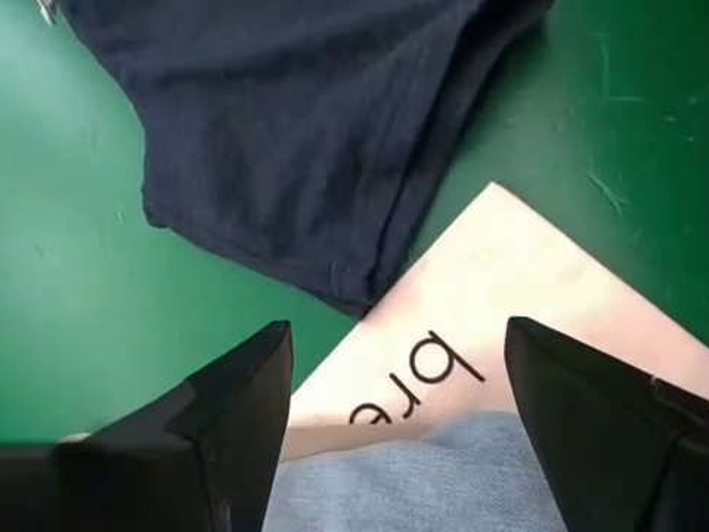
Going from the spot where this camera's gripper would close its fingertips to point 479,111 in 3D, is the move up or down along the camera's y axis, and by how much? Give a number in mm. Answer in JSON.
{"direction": "up", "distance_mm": 91}

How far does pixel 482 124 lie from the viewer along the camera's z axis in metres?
0.224

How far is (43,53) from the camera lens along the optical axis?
12.74 inches

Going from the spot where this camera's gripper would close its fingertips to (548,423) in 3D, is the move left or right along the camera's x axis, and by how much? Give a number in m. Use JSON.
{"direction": "right", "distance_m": 0.026}

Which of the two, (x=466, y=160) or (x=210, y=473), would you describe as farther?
(x=466, y=160)

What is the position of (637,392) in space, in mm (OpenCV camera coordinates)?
(41, 18, 69)

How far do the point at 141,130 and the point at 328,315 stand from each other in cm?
16.5

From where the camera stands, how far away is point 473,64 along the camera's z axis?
0.223m

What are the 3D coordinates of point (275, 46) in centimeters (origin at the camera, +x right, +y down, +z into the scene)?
(-4.3, -11.8, 25.8)

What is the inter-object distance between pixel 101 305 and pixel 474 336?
0.211 meters

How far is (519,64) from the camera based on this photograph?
0.223 metres

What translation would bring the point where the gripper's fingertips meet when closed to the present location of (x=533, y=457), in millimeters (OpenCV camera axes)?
(44, 38, 34)

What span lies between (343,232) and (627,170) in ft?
0.416

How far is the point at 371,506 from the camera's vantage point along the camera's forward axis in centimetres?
16.8

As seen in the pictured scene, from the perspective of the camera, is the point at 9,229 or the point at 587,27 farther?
the point at 9,229

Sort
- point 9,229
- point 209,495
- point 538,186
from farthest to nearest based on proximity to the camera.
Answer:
1. point 9,229
2. point 538,186
3. point 209,495

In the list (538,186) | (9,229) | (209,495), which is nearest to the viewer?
(209,495)

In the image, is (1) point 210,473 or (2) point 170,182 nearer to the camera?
(1) point 210,473

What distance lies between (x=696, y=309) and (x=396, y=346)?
0.395ft

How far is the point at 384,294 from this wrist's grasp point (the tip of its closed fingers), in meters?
0.117

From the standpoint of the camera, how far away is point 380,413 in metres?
0.218

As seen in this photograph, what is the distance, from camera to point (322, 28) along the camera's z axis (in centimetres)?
25.1

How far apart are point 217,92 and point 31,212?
14.9 cm

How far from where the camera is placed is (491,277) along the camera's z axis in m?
0.212

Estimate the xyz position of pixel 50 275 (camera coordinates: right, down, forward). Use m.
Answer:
(-0.187, 0.006, 0.292)

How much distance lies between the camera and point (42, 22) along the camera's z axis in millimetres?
329

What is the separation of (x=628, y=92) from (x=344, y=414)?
7.46 inches
